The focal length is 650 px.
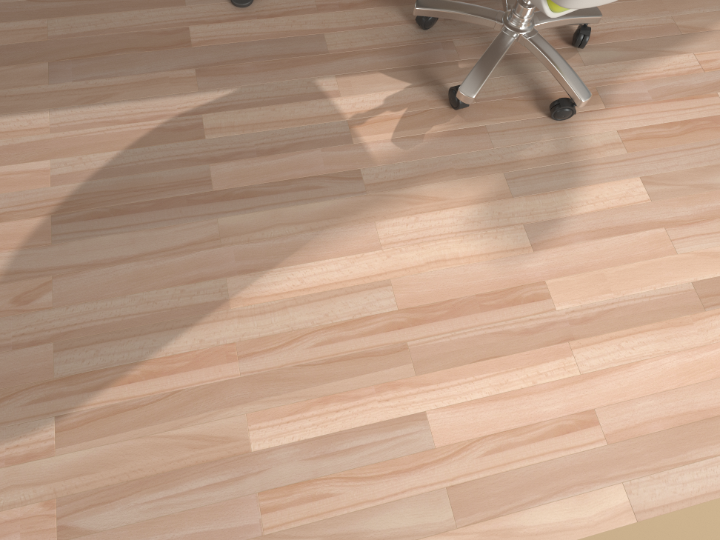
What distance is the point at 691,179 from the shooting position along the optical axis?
196 centimetres

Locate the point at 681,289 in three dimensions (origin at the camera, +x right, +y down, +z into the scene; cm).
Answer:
(89, 5, 181)

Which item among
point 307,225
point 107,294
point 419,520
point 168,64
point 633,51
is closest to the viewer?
point 419,520

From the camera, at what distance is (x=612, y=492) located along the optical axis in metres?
1.59

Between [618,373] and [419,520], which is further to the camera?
[618,373]

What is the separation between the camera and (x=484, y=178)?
1879 millimetres

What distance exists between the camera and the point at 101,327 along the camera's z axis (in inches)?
63.3

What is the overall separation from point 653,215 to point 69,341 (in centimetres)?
161

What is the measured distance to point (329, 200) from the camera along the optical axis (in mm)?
1800

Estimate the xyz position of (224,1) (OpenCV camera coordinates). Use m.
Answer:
(-0.44, -0.87, 2.03)

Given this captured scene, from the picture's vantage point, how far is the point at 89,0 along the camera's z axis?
6.48ft

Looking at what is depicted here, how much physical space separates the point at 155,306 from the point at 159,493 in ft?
1.40

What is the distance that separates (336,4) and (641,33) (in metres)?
1.06

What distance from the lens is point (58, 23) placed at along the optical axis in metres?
1.93

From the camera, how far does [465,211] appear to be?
1831 millimetres

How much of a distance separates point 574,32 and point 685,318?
3.32 feet

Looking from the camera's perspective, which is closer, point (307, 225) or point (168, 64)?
point (307, 225)

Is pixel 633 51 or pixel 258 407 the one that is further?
pixel 633 51

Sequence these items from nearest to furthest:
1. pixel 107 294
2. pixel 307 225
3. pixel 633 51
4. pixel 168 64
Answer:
1. pixel 107 294
2. pixel 307 225
3. pixel 168 64
4. pixel 633 51

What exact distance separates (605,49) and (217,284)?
1.49 m

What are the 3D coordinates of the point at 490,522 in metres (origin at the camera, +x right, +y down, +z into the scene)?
(0.29, 0.56, 1.54)

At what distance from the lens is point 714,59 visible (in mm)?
2156

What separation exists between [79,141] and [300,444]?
1.02m
